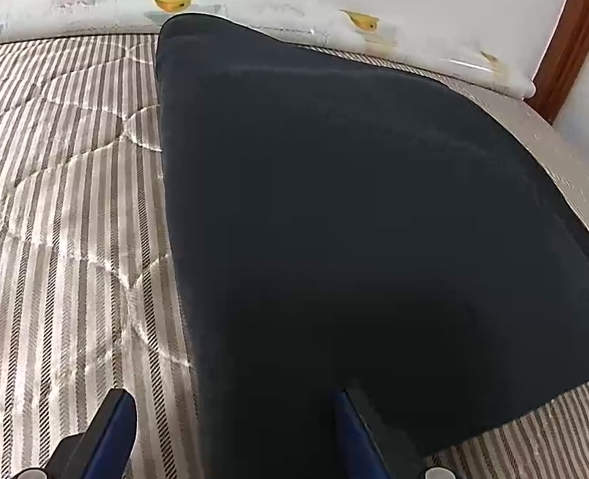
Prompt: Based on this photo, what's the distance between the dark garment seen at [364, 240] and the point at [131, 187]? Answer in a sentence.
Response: I'd say 13.8 cm.

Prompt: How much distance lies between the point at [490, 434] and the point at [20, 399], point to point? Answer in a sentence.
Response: The distance is about 21.7 cm.

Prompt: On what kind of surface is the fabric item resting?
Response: A striped, quilted mattress-like surface

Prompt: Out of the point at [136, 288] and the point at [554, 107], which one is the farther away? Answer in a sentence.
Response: The point at [554, 107], it's more distant.

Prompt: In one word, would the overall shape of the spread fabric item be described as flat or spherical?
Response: Flat

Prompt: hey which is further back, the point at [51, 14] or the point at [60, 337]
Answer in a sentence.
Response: The more distant is the point at [51, 14].

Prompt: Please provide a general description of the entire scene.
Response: A large piece of dark fabric lies spread over a striped, quilted surface that resembles a mattress. Behind it is a white item with a yellow printed pattern, and a brown vertical piece stands at the upper right. Two gripper fingers are visible at the bottom of the view.

